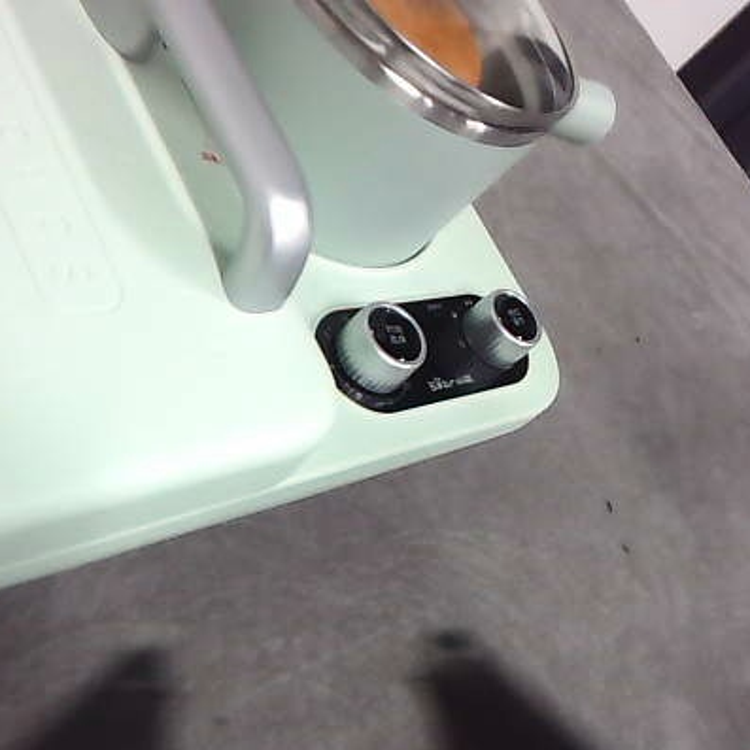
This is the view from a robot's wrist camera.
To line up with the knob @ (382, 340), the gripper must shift right.
